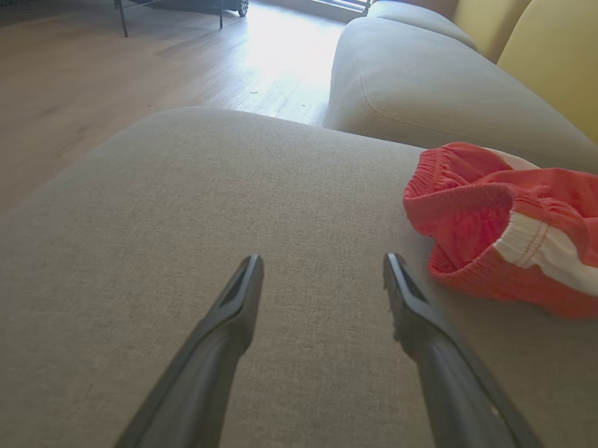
Quick one: depth of pixel (258, 228)?
1. 0.219 metres
2. 0.095 metres
3. 0.144 metres
4. 0.332 metres
1
Depth estimate for pixel (336, 287), please.
1. 0.187 metres
2. 0.091 metres
1
In this image, which is closer: pixel (545, 23) or pixel (18, 235)?
1. pixel (545, 23)
2. pixel (18, 235)
2
Not the pixel distance, the real one: how far is pixel (258, 228) from pixel (364, 97)?
1. 4.415 metres
2. 2.071 metres
3. 0.456 metres
4. 0.972 metres
3
Depth estimate for pixel (364, 97), please.
1. 0.375 metres
2. 0.571 metres
2
